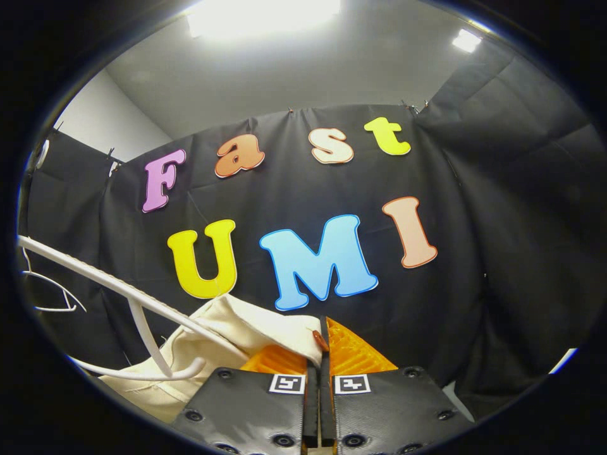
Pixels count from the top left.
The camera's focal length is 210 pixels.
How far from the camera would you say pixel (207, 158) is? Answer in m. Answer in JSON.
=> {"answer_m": 0.713}
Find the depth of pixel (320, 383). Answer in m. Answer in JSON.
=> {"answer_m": 0.064}
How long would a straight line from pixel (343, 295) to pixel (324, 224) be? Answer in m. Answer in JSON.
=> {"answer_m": 0.266}
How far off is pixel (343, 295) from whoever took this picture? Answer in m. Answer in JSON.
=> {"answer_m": 0.593}
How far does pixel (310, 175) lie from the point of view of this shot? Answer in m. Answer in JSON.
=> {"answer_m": 0.687}
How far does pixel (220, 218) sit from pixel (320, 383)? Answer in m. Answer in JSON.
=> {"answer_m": 0.661}
